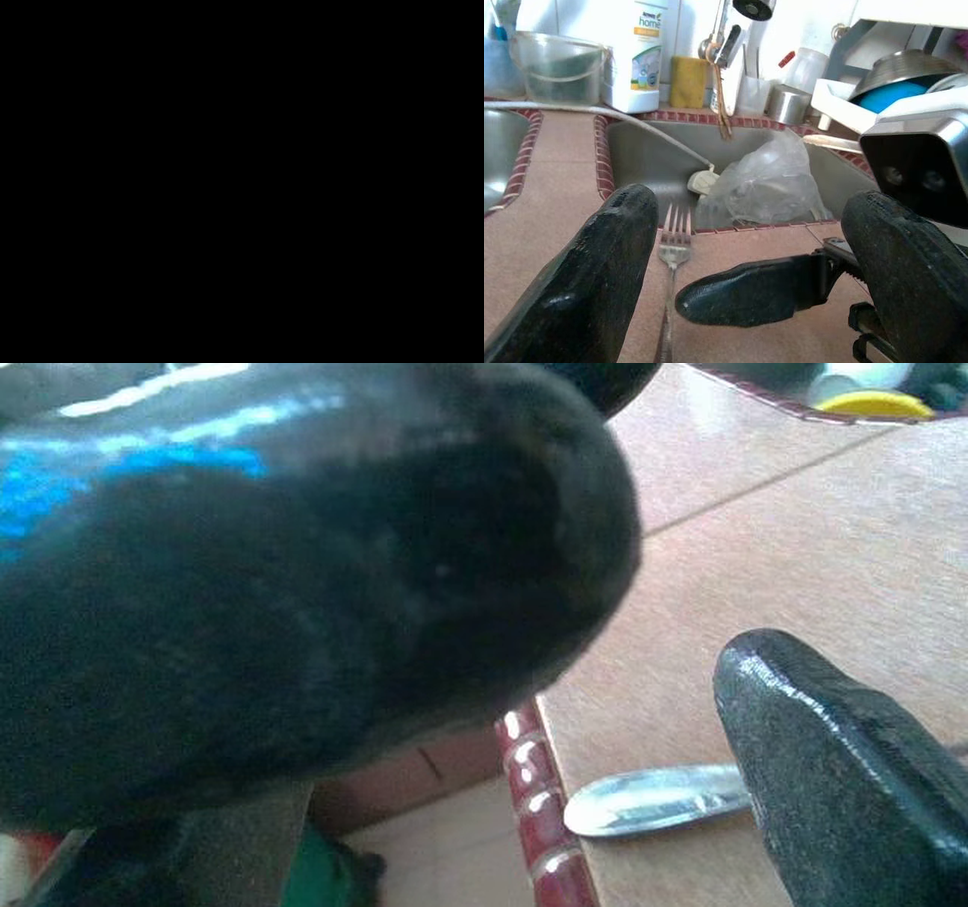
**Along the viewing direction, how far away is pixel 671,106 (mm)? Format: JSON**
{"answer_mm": 569}

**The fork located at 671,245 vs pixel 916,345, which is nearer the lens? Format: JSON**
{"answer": "pixel 916,345"}

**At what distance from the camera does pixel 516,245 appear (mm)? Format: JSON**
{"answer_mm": 203}

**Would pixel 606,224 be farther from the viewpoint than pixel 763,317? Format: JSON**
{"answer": false}

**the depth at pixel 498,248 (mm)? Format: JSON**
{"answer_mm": 199}

